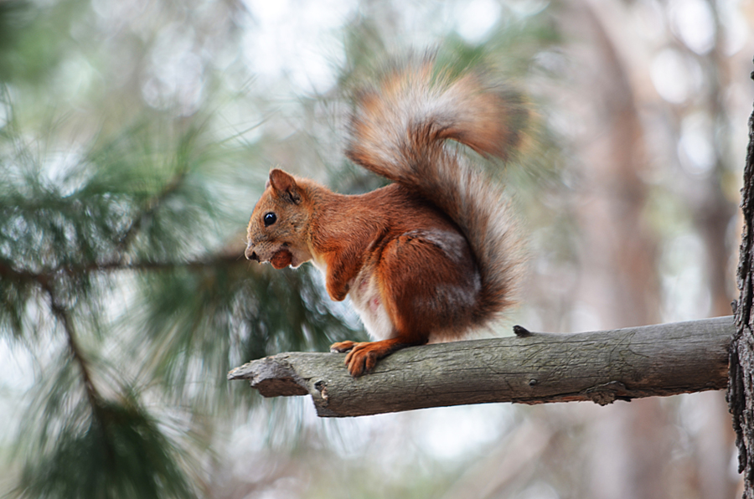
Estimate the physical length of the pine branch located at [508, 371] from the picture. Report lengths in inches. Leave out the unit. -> 10.4
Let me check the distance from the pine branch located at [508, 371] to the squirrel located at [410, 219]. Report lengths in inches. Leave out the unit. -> 5.2
